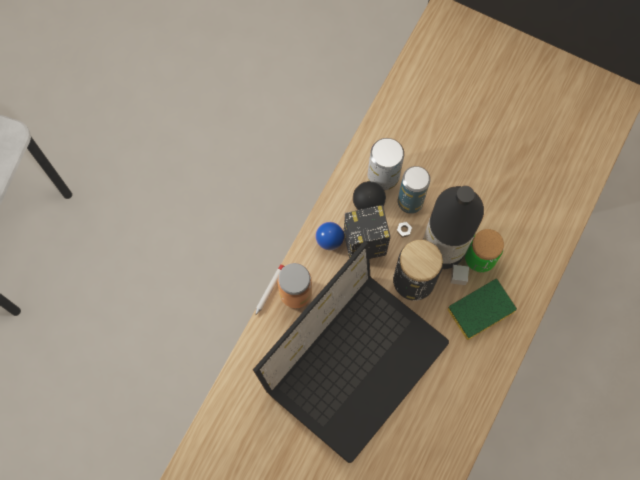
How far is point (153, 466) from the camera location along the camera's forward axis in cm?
259.4

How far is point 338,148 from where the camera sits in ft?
9.45

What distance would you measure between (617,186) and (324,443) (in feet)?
4.92

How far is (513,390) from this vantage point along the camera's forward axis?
2.66 meters

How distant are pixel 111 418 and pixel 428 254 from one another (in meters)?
1.29

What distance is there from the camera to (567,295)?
8.986 feet

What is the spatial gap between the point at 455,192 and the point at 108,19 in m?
1.78

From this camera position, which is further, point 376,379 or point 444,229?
point 376,379

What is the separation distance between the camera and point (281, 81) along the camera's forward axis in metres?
2.95

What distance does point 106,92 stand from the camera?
115.71 inches

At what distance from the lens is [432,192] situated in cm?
191.5

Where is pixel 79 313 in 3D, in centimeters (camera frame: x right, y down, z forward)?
(-69.8, 21.3, 272.5)

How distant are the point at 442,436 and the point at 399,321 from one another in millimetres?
232

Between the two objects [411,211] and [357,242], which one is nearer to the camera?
[357,242]

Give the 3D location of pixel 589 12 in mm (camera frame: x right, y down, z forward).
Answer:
(533, -450, 1856)

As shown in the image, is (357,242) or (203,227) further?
(203,227)

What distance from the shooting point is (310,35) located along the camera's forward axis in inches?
118.06
